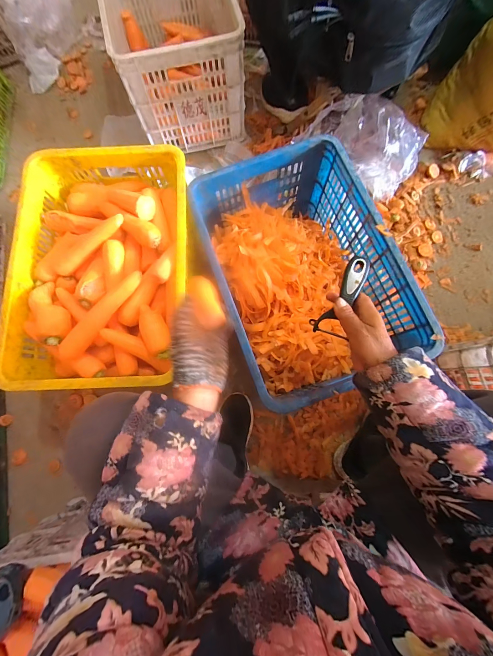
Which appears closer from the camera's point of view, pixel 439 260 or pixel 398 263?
pixel 398 263

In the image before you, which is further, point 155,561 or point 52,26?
point 52,26

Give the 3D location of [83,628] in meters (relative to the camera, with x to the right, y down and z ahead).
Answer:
(-0.106, 0.196, 0.165)

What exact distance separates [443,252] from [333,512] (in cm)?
74.0

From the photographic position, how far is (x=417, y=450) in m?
0.28

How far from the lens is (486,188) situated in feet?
2.31

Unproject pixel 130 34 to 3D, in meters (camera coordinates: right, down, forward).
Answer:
(-0.352, -0.894, 0.772)

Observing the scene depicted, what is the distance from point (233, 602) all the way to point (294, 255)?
22.66 inches

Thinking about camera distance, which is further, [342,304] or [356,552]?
[342,304]

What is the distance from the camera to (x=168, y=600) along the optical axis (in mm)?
207

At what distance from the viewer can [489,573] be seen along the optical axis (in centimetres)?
21.7

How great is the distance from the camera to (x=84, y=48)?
917 millimetres

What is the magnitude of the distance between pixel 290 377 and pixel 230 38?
80.8cm

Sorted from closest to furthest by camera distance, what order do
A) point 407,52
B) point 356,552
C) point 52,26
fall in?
point 356,552 → point 407,52 → point 52,26

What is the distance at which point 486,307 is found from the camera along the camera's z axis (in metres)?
0.69

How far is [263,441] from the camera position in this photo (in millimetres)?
705

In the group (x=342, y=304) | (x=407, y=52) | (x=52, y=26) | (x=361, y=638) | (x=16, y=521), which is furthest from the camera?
(x=52, y=26)

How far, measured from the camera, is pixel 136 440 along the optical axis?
0.29m

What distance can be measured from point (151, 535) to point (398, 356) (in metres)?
0.34

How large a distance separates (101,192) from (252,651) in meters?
0.69

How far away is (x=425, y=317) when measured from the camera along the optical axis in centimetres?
46.5

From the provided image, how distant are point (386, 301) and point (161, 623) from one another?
1.937 feet

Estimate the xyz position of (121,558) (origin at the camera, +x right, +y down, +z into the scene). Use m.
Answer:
(-0.111, 0.206, 0.226)
